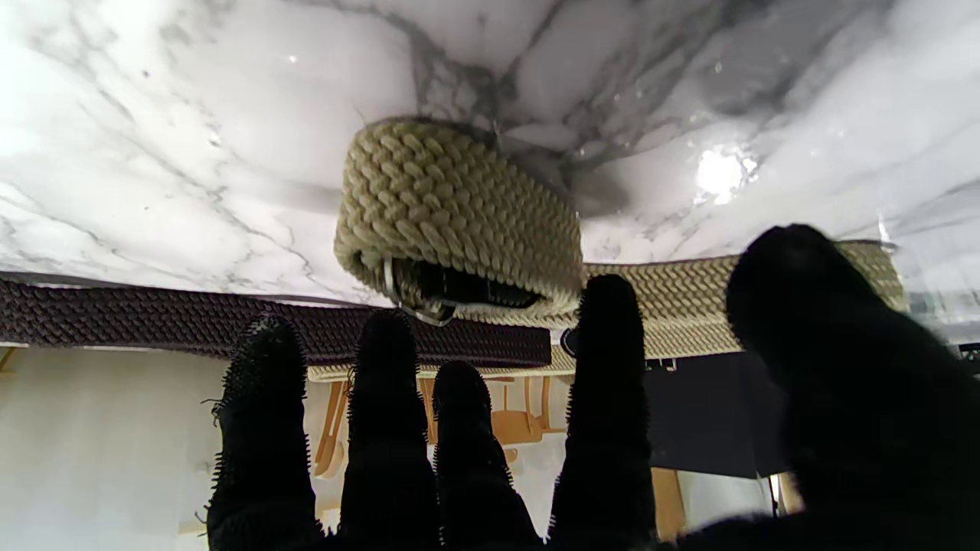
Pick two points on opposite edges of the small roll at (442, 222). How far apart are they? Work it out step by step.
Physical span ≈ 7.2 cm
Edges: (339, 208), (580, 241)
Span in the image = √((580 − 339)² + (241 − 208)²) = 243 px
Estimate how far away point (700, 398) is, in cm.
46.0
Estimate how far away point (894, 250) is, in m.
0.21
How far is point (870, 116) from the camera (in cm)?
10.7
